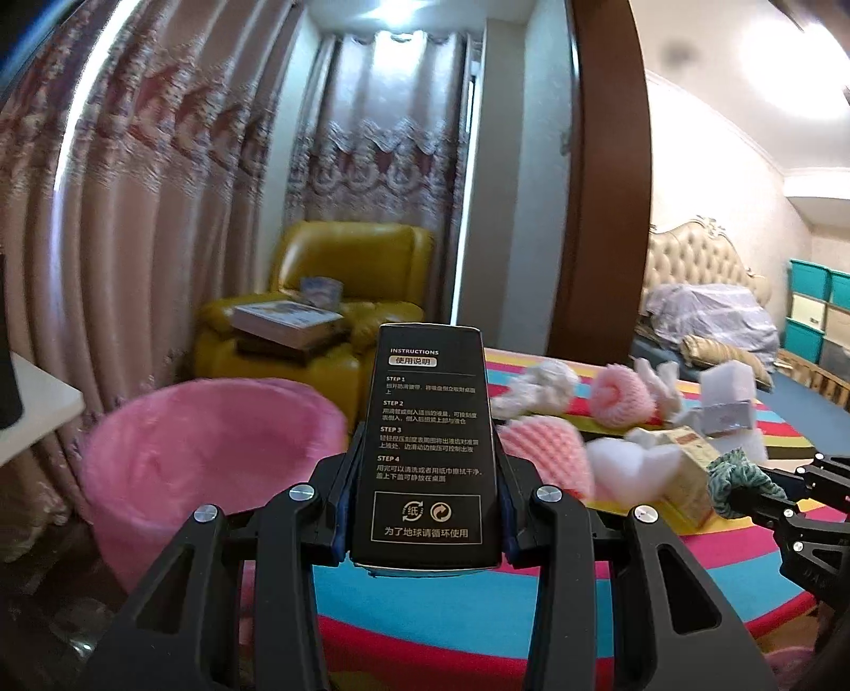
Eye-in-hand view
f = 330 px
Prompt: Depth estimate for the tall black cardboard box, please. (Unit: cm)
Response: Close to 9.3cm.

Prompt: Quick check: width of the tall black cardboard box, in cm?
Response: I'd put it at 3.9cm.

Prompt: How far from the pink-lined bin seen at (212, 451) is the tall black cardboard box seen at (427, 446), in cm?
Response: I get 36.0cm.

Prompt: Estimate the distance from the camera to the pink-lined bin. (Unit: cm)
Response: The pink-lined bin sits about 32.1cm away.

